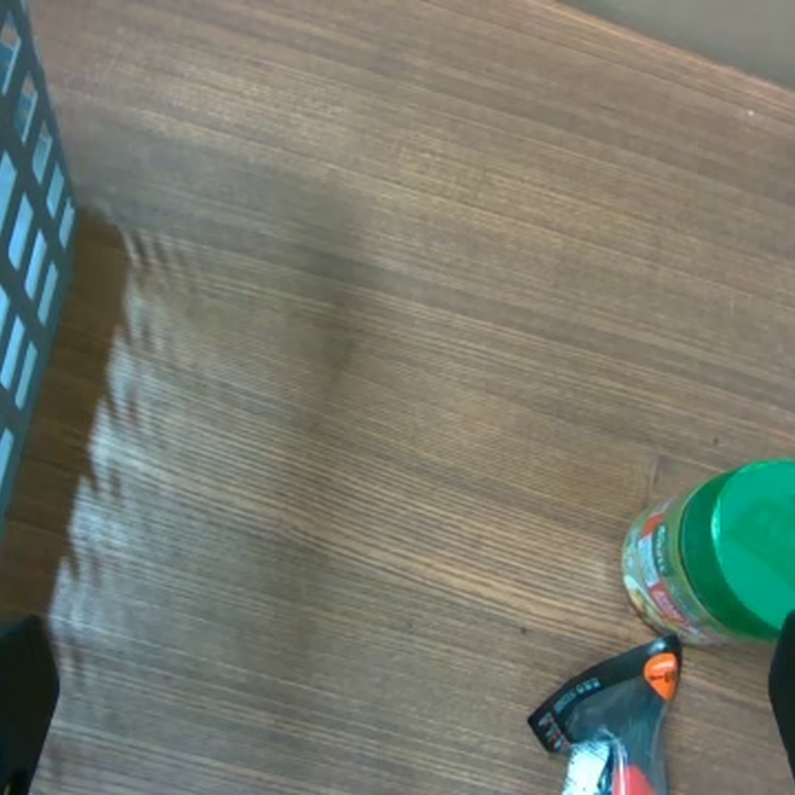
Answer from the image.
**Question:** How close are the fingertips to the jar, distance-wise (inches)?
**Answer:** Roughly 8 inches

